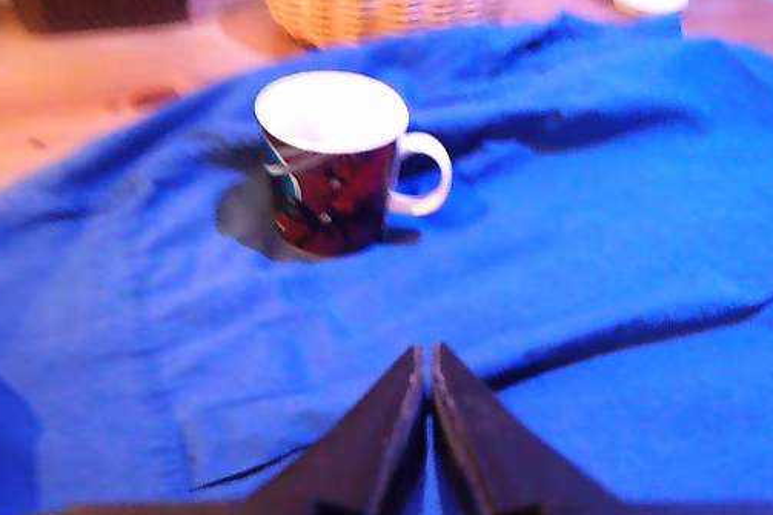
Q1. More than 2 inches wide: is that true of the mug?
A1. yes

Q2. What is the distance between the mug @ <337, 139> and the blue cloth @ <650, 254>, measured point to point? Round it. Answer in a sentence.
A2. The 3D distance between the mug @ <337, 139> and the blue cloth @ <650, 254> comes to 8 inches.

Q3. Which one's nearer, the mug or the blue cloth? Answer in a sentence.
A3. Of the blue cloth and the mug, the one nearer the lens is the mug.

